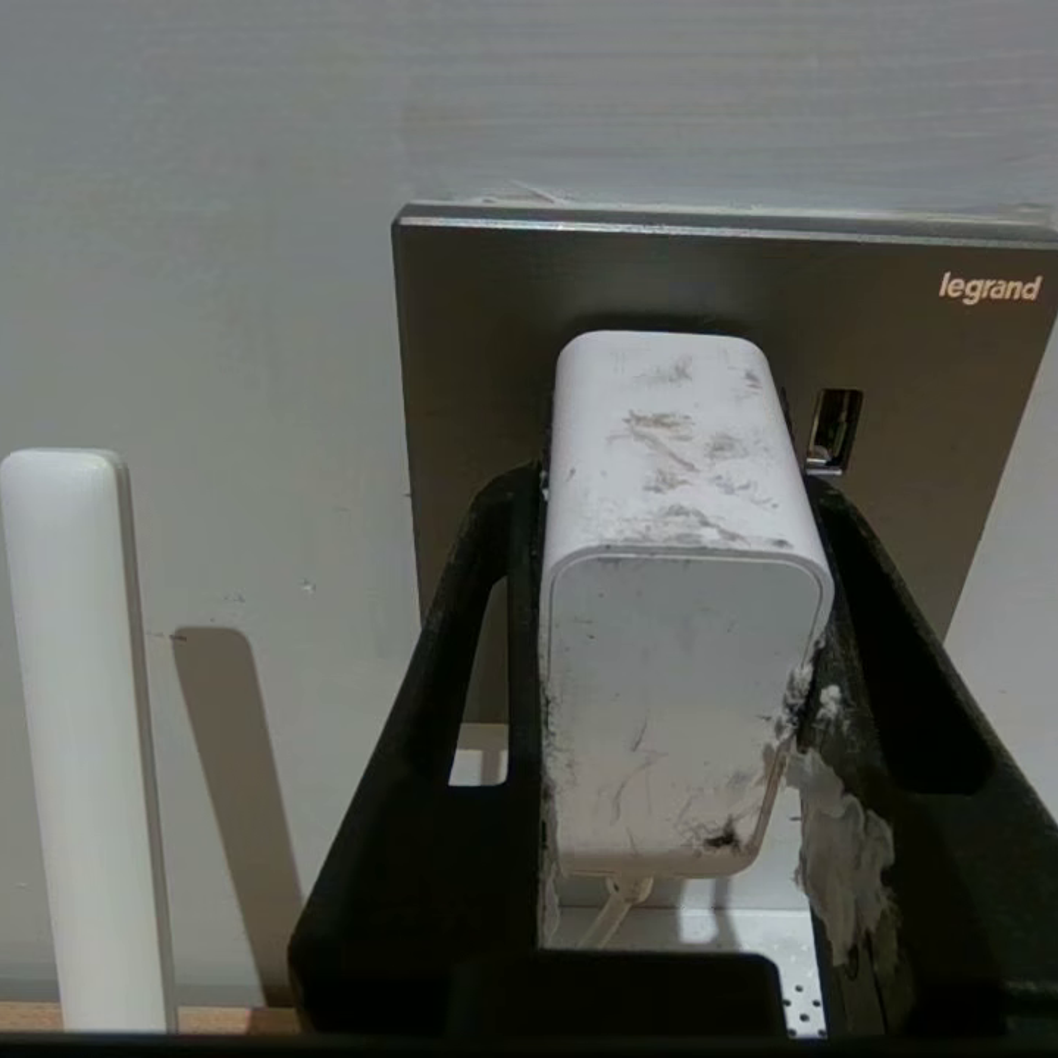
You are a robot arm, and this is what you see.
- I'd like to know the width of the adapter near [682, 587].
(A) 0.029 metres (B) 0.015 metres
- A
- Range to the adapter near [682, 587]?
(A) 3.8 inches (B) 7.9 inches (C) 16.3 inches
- A
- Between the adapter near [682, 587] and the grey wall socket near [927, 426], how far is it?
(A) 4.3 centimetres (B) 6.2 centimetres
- B
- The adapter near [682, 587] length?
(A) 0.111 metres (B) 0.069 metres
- B
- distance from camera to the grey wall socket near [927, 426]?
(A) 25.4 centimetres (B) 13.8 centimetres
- B
